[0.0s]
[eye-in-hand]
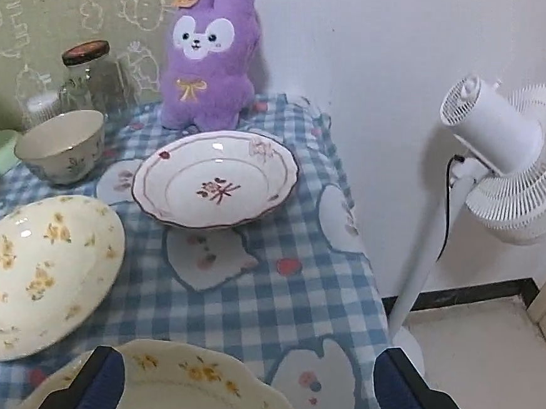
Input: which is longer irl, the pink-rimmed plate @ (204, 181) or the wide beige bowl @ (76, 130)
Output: pink-rimmed plate
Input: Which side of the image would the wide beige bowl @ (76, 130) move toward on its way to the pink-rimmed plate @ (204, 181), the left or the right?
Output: right
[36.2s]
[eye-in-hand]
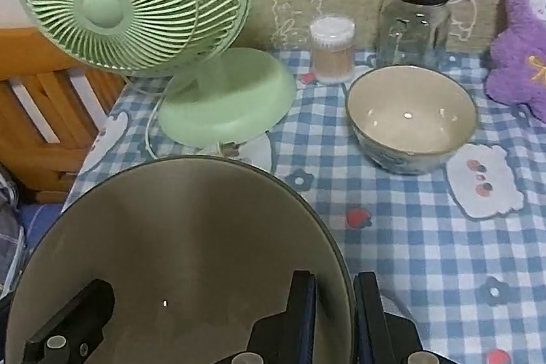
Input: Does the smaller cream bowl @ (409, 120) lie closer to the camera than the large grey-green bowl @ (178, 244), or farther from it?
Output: farther
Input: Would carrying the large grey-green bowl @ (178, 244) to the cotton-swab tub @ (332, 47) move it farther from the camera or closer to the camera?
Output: farther
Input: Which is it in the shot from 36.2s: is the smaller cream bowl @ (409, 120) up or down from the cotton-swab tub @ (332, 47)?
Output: down
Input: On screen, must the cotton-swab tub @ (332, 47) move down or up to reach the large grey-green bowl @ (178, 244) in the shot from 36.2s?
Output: down
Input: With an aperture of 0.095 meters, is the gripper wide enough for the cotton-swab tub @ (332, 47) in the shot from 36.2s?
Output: Yes
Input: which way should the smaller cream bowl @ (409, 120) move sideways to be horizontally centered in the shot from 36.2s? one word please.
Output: left
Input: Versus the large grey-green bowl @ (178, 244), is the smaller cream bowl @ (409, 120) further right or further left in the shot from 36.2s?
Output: right
